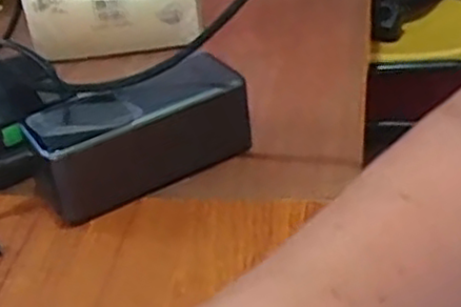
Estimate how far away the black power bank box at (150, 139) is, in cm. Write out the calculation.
Edge pixels: (35, 177), (246, 98)
Physical size: about 13.7 cm
Size in pixels = sqrt((246 - 35)^2 + (177 - 98)^2) = 225 px
Focal length: about 750 px
Depth = focal length * physical size / size in pixels = 750 * 13.7 / 225 = 45.7 cm
